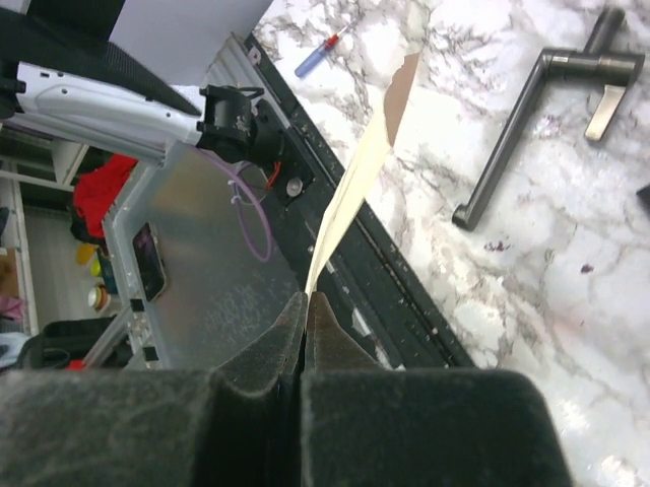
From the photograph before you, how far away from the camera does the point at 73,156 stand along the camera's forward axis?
6.961 ft

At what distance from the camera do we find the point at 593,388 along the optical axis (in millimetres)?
347

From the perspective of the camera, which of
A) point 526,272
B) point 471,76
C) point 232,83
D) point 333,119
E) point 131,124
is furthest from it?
point 232,83

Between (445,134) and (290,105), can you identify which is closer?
(445,134)

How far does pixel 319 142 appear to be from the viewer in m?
0.588

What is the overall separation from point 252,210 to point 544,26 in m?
0.459

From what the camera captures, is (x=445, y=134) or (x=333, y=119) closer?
(x=445, y=134)

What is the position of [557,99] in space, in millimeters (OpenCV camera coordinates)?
(227, -146, 391)

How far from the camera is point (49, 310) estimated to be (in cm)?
204.1

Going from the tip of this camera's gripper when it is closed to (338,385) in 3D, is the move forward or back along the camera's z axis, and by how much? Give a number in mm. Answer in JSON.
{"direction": "back", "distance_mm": 117}

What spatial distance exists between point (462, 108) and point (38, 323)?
2.261m

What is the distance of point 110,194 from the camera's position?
6.417ft

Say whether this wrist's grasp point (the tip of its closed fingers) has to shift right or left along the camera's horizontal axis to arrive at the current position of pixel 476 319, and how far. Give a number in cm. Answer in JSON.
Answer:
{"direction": "right", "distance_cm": 16.2}

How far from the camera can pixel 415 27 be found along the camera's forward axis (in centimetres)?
50.4

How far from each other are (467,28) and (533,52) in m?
0.088

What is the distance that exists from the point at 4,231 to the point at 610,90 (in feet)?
8.191

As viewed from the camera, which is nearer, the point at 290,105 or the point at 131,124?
the point at 131,124

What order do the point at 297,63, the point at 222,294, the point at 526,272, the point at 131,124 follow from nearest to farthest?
1. the point at 526,272
2. the point at 131,124
3. the point at 297,63
4. the point at 222,294

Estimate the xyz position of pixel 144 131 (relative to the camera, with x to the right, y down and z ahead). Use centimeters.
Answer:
(-36.4, -22.8, 78.4)

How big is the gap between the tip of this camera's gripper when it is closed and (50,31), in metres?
0.181

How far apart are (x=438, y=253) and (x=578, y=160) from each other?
16.3 cm

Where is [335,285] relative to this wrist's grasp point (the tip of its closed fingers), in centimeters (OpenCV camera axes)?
(1.6, 3.3, 38.3)

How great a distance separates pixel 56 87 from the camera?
1.403 ft

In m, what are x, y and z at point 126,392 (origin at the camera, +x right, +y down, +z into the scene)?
(-0.017, 0.012, 0.032)

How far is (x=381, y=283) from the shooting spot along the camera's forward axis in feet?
1.622

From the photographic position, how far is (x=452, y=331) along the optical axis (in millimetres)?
435

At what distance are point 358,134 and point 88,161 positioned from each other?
2.246 m
